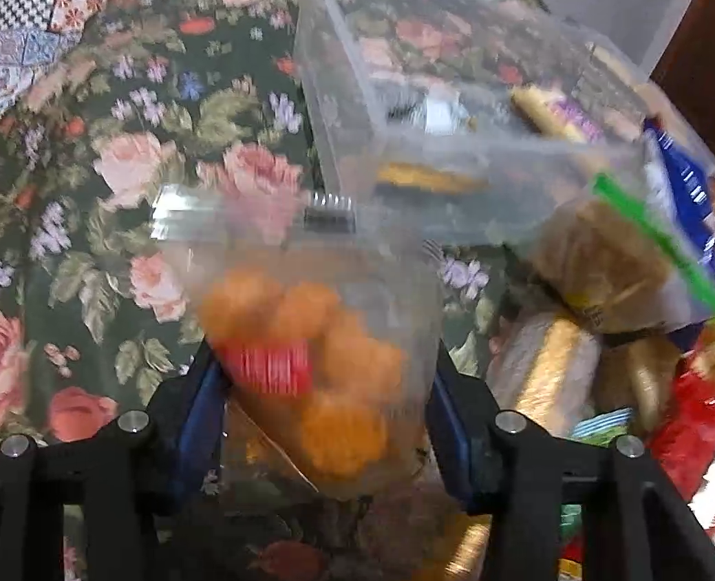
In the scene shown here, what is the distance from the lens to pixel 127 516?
51 millimetres

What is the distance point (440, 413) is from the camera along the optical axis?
0.292 ft

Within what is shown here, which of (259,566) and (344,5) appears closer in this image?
(259,566)

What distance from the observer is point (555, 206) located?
188 millimetres

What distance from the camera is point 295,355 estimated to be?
89 millimetres

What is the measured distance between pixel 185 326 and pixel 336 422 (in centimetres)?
9.0

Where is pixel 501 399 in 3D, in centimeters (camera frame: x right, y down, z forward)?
(4.8, 3.7, 13.4)

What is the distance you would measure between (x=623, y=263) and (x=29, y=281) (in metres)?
0.224

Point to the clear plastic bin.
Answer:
(345, 111)

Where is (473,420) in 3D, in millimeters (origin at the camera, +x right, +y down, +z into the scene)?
(24, 27, 82)

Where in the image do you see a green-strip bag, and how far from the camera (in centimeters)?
(620, 269), 12.4 centimeters

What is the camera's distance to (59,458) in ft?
0.202

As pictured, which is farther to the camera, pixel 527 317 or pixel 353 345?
pixel 527 317

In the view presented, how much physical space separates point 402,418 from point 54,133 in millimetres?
246

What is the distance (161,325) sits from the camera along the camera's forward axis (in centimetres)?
15.4

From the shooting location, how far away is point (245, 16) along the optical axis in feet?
0.881

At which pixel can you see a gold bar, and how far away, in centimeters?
(551, 372), 13.4 centimeters

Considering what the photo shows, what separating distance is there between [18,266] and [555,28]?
0.391 m

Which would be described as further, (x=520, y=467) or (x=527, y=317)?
(x=527, y=317)

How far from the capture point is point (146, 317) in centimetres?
15.4
